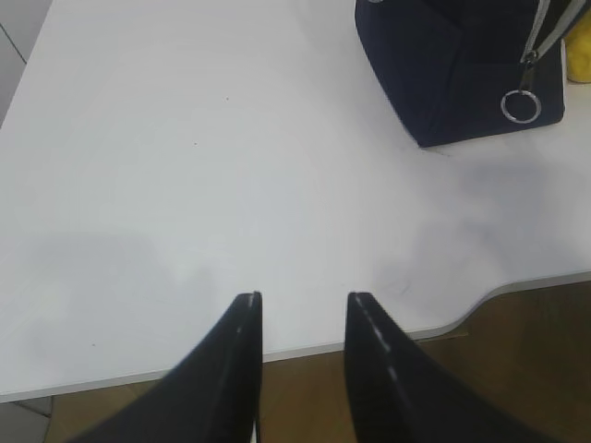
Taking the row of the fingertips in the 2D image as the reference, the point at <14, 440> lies below it.
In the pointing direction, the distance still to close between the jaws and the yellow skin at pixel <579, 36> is 32.5 centimeters.
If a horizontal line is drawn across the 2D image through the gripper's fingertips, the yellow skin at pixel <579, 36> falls above it.
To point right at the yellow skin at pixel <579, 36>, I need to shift 24.1 centimeters right and 7.1 centimeters up.
